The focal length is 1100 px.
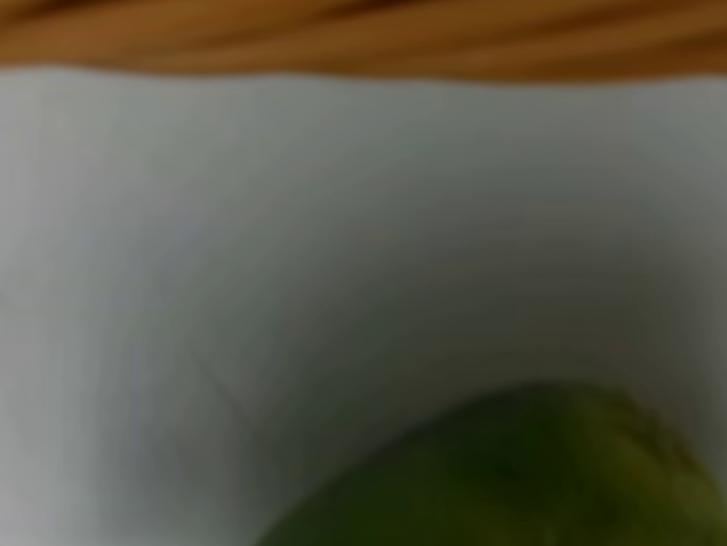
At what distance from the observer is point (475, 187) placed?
0.457 ft

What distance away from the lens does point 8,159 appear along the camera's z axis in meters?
0.136

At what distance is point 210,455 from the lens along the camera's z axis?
146 millimetres

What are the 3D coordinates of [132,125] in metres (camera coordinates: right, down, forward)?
(-0.028, -0.018, 0.135)

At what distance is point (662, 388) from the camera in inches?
5.77

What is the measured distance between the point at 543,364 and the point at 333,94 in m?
0.045

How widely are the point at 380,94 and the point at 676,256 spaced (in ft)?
0.144

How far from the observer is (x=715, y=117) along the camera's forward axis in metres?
0.139

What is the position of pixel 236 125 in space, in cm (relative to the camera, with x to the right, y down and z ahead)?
(-1.5, -1.8, 13.6)

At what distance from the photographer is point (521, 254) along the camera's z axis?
5.57 inches

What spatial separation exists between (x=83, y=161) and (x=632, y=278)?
0.233 feet

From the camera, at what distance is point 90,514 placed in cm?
14.7

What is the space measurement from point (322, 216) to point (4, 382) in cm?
4.6

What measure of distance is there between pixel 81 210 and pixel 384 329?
41mm

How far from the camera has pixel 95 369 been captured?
143 millimetres

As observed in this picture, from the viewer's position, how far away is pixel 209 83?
134 millimetres

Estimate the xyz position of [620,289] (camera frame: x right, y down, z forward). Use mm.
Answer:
(34, 2, 143)
